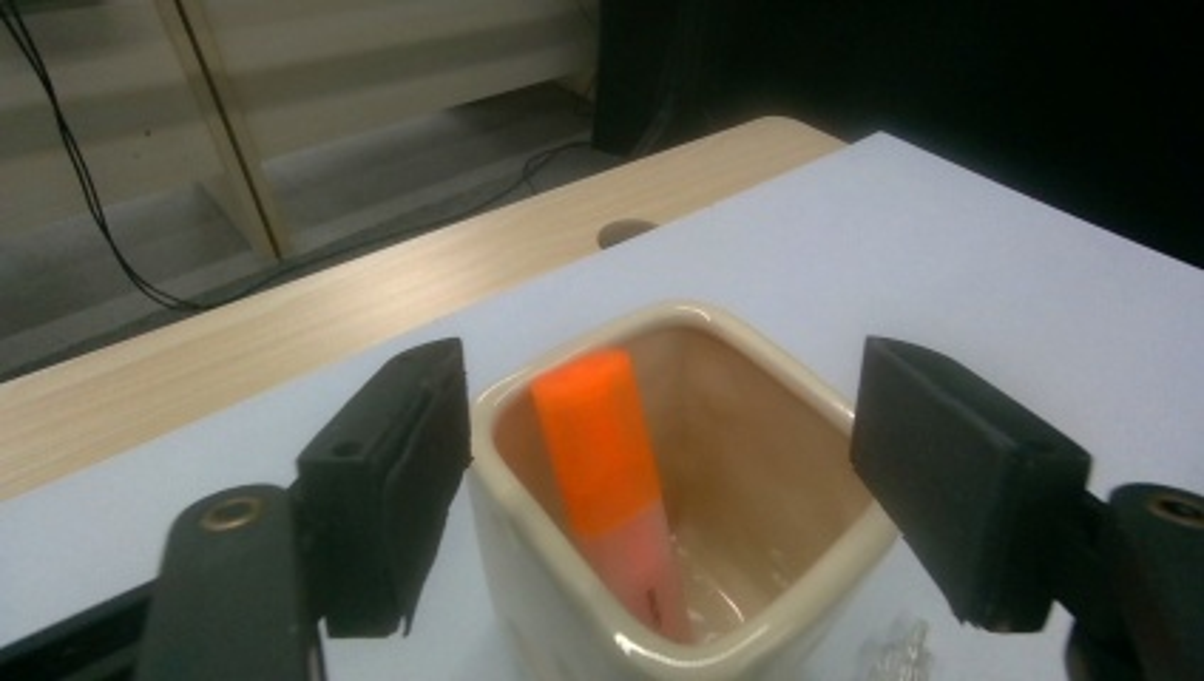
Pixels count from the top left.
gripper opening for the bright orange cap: 2.4 cm
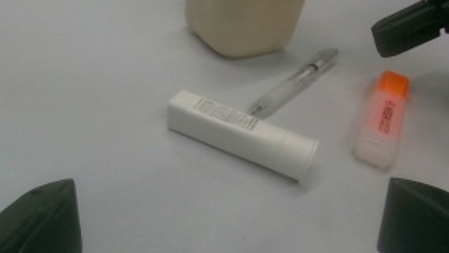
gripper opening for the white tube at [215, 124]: 2.3 cm
